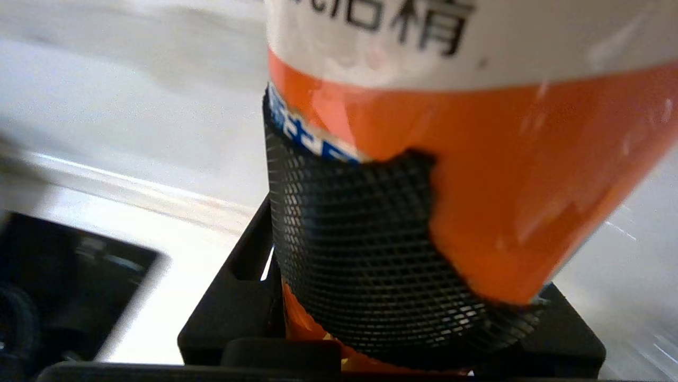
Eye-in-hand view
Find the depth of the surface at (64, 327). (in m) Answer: Looks like 0.369 m.
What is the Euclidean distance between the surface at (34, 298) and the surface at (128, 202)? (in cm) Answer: Looks like 14.6 cm.
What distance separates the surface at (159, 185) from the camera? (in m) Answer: The depth is 0.452 m.
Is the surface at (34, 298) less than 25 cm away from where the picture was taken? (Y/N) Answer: N
